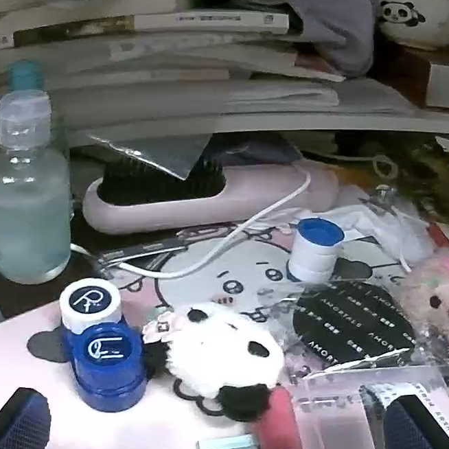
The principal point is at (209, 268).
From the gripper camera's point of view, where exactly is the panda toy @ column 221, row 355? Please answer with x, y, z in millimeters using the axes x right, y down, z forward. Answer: (4, 32, 169)
